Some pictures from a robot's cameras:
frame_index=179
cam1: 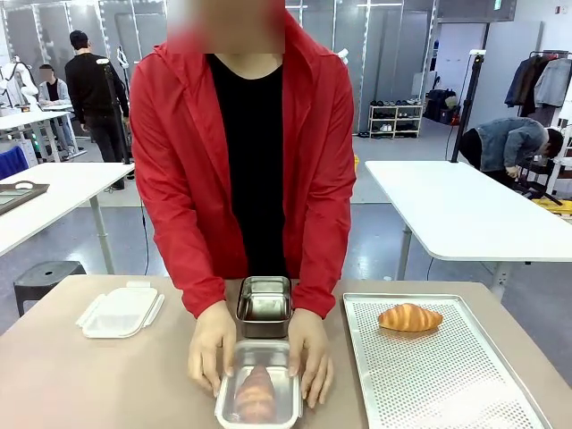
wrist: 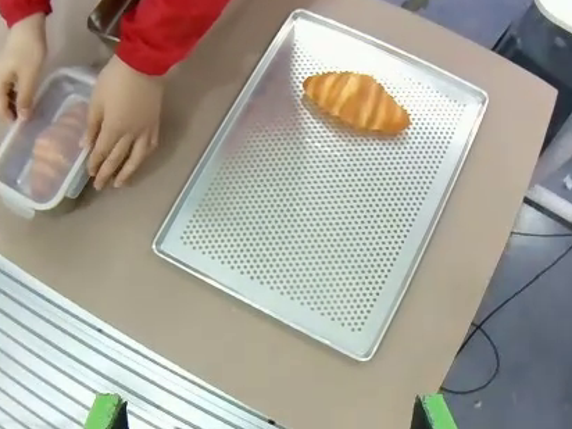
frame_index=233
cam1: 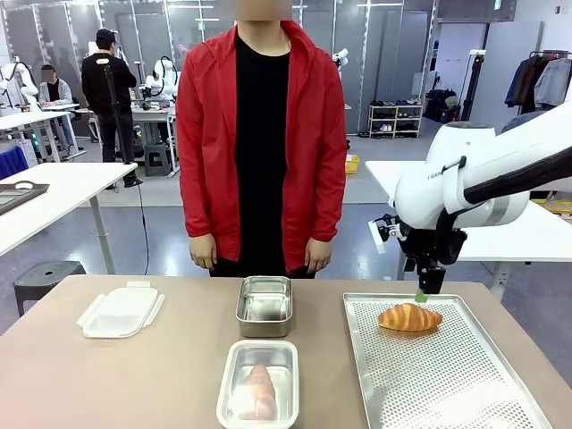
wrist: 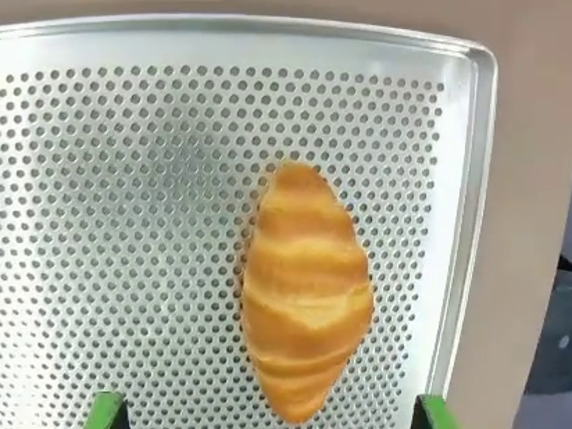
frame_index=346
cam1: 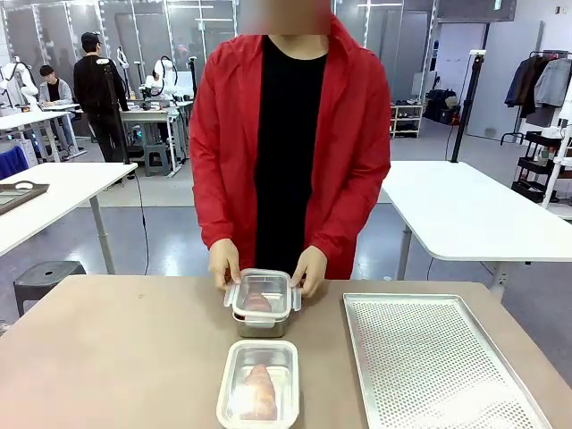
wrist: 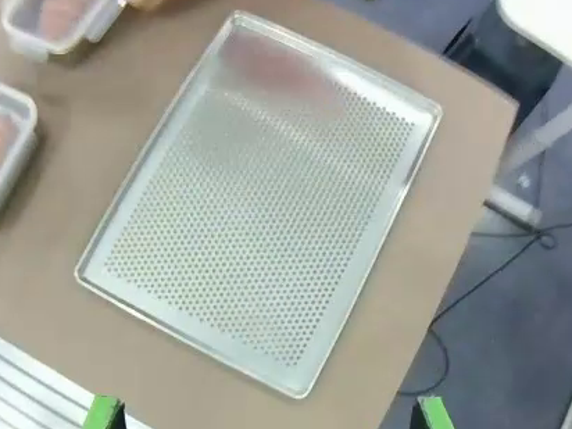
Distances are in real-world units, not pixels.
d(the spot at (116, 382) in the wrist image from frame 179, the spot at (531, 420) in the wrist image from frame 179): 128.6 cm.
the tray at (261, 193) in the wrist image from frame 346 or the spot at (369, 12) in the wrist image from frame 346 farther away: The spot at (369, 12) in the wrist image from frame 346.
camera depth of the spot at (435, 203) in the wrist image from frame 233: 28.7 cm.
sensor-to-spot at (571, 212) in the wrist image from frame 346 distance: 157.6 cm.
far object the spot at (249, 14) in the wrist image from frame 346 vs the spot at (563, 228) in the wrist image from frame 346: The spot at (563, 228) in the wrist image from frame 346.
